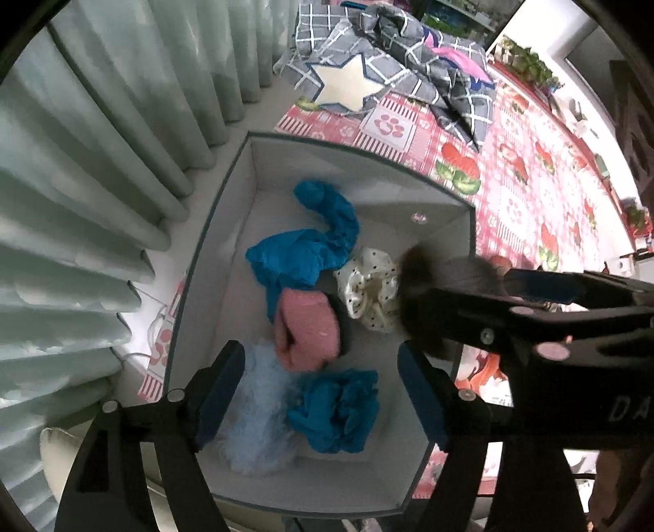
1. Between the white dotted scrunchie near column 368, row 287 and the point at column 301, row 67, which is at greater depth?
The point at column 301, row 67.
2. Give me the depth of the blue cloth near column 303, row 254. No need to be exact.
About 22 cm.
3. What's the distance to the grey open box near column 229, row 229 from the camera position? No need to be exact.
About 21 cm.
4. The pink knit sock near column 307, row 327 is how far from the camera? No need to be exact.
About 20 cm.
